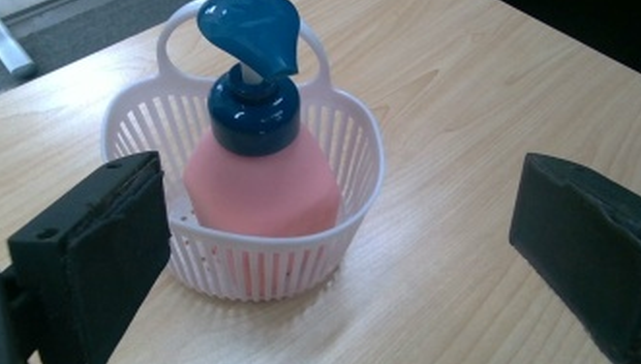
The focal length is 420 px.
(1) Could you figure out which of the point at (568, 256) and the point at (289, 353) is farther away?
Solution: point at (289, 353)
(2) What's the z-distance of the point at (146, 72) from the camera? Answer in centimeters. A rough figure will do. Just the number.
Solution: 36
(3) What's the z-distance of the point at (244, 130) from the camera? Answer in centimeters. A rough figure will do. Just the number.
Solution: 16
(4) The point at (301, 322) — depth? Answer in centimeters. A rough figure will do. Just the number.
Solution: 25
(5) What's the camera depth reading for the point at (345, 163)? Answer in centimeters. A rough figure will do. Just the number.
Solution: 25
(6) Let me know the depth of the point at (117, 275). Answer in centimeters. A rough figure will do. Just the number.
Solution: 8
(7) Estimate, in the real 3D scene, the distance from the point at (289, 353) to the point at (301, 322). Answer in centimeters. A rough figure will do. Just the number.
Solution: 2
